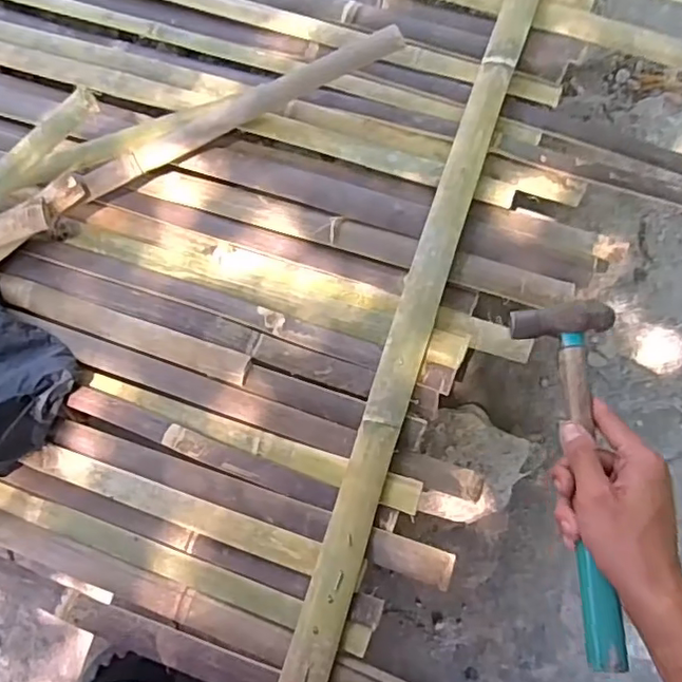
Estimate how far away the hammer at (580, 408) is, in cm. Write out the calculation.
Opposite edges: (578, 302), (594, 671)
Actual size parallel to the image plane ≈ 28.6 cm
Size in the image = √((594 - 578)² + (671 - 302)²) = 369 px
Focal length ≈ 600 px
Distance from the camera = focal length · actual size / size in the image = 600 · 28.6 / 369 = 46.5 cm
